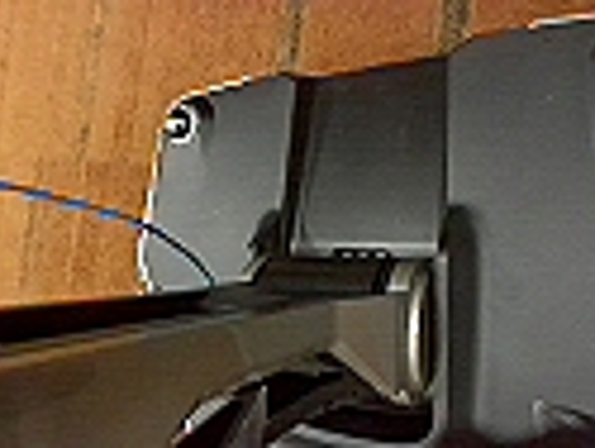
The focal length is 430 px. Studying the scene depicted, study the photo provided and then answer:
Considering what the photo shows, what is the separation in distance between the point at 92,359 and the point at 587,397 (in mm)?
371

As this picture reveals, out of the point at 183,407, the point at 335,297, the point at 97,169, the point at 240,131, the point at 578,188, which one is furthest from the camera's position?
the point at 97,169

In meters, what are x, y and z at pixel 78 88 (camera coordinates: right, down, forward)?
(-0.588, -0.368, 1.228)

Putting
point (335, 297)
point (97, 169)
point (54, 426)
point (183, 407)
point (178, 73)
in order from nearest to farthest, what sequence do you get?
point (54, 426), point (183, 407), point (335, 297), point (178, 73), point (97, 169)

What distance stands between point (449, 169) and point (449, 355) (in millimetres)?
174

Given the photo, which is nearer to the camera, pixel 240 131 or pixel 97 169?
pixel 240 131

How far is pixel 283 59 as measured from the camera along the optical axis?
872 millimetres

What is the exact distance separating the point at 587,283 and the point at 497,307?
0.249ft

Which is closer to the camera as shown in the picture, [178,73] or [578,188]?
[578,188]

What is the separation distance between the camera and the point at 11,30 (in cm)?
139.8

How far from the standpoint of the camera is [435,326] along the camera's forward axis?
364mm

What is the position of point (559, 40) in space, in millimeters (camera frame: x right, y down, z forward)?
(240, -169, 375)

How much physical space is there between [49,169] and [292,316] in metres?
1.26

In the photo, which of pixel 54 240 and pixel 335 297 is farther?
pixel 54 240

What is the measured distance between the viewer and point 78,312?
0.710 ft

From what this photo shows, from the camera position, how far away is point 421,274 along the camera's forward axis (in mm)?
348

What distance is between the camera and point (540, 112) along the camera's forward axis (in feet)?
1.24

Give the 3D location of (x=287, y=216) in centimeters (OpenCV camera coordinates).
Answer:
(-1.0, -0.9, 53.2)

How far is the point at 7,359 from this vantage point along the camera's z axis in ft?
0.43

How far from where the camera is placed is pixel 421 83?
1.584ft

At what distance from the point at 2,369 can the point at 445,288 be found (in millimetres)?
312

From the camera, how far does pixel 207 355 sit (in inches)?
7.10
